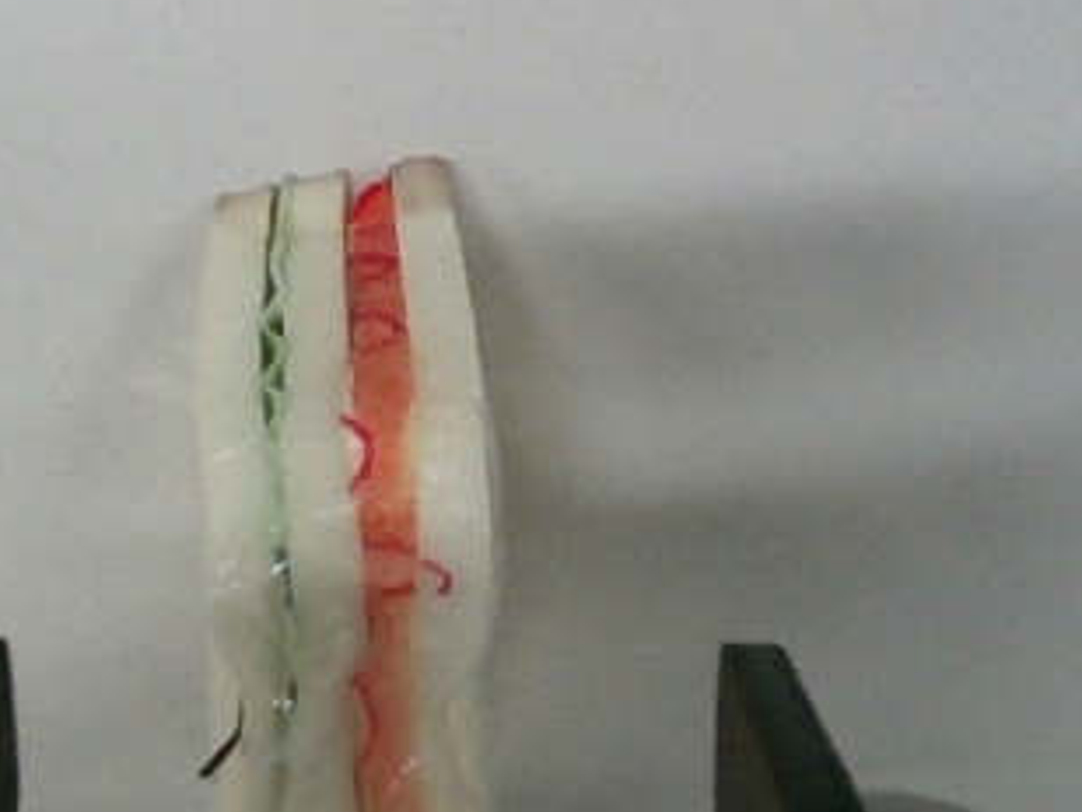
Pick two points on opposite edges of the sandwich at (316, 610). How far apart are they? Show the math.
Physical size: about 4.5 cm
Endpoints: (209, 611), (496, 610)
Size in the image = sqrt((496 - 209)^2 + (611 - 610)^2) = 287 px
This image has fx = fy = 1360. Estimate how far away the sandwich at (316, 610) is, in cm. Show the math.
Distance from the camera = focal length * physical size / size in the image = 1360 * 4.5 / 287 = 21.3 cm
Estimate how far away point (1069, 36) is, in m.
0.27
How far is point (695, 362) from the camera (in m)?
0.28
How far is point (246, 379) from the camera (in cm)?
23.0
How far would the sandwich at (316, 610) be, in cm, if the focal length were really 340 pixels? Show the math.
Distance from the camera = focal length * physical size / size in the image = 340 * 4.5 / 287 = 5.3 cm
